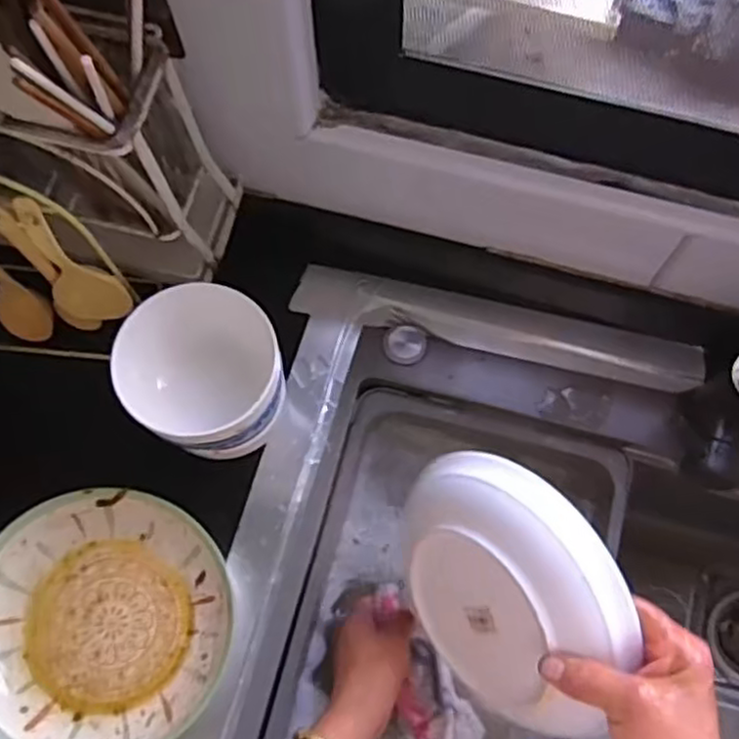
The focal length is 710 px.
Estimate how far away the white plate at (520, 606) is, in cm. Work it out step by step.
Endpoints: (416, 479), (604, 730)
Physical size ~ 20.1 cm
Size in pixels = sqrt((604 - 416)**2 + (730 - 479)**2) = 314 px
Distance = focal length * physical size / size in pixels = 710 * 20.1 / 314 = 45.4 cm
